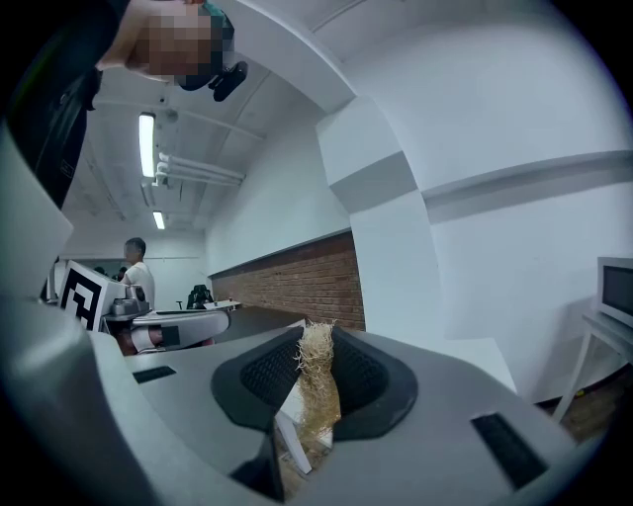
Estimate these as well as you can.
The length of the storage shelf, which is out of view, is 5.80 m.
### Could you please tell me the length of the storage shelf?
The storage shelf is 5.80 m long.

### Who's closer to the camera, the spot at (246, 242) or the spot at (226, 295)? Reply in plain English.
Of the spot at (246, 242) and the spot at (226, 295), the camera is closer to the spot at (246, 242).

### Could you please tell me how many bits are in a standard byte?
Eight bits

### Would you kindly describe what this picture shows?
A fisheye view from a gripper shows its dark jaws around a tangle of straw-coloured strands, in a white-walled room with people and equipment nearby.

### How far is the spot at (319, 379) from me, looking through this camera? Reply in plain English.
From the lens, the spot at (319, 379) is about 0.09 m away.

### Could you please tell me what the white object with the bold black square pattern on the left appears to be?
A fiducial marker

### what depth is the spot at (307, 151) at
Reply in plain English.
The spot at (307, 151) lies at roughly 1.14 m from the camera.

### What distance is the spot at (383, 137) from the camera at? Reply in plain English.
The spot at (383, 137) has a depth from the camera of 0.54 m.

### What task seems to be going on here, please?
Gripping a bundle of strands

